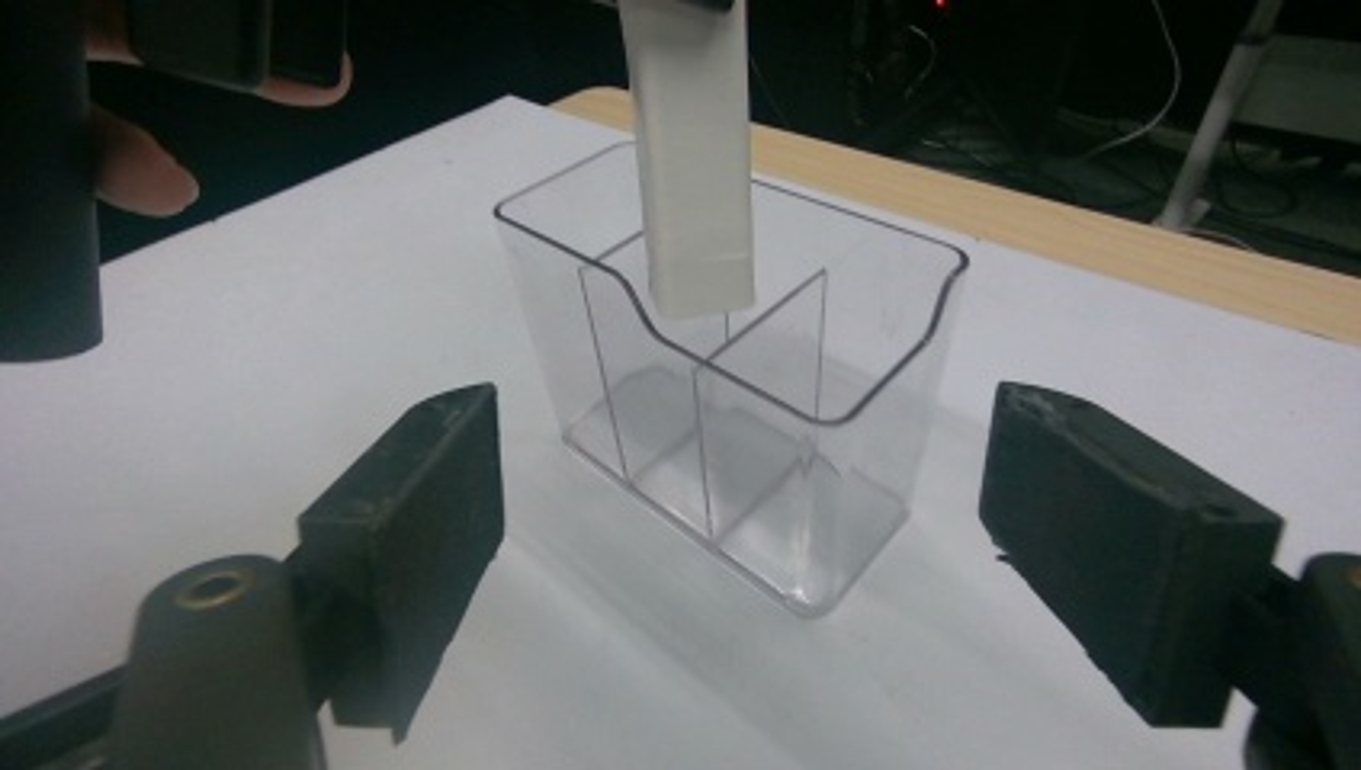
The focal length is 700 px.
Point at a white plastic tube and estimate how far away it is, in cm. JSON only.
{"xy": [682, 36], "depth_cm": 11.9}
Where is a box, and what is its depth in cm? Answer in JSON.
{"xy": [749, 412], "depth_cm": 16.9}
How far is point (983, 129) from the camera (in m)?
1.85
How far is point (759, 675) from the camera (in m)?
0.20
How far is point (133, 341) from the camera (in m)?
0.36
